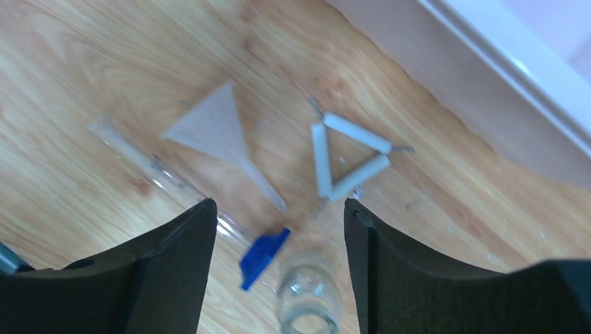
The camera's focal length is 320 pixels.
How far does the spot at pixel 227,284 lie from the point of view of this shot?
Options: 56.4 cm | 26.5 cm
26.5 cm
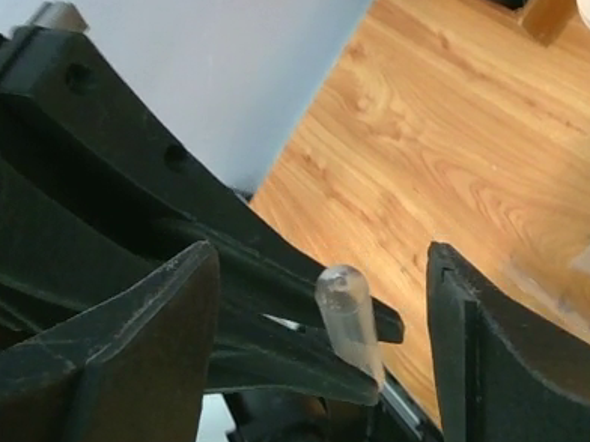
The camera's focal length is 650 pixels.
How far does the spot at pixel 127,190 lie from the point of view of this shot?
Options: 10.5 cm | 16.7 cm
16.7 cm
